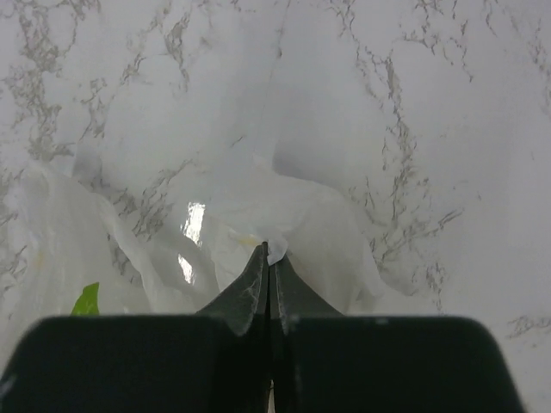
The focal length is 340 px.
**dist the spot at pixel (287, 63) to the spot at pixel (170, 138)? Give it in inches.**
3.8

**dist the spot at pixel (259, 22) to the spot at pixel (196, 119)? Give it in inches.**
3.1

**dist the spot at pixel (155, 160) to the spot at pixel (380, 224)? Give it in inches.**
6.3

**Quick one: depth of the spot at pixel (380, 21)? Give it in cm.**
22.3

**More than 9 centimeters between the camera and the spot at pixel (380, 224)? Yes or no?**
yes

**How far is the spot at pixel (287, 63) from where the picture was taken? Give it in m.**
0.228

